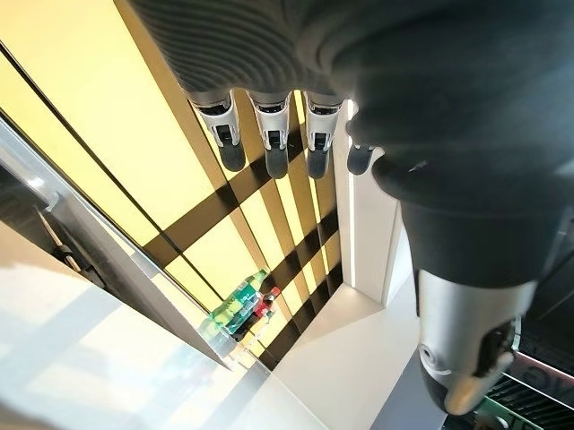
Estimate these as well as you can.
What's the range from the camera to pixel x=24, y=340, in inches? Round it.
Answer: 5 in.
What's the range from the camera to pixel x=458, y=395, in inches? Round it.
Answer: 4 in.
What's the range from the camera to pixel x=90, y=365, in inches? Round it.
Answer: 7 in.
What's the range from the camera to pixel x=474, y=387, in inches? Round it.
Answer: 3 in.
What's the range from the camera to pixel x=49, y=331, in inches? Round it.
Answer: 6 in.
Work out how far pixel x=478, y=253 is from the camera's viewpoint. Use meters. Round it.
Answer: 0.06 m.
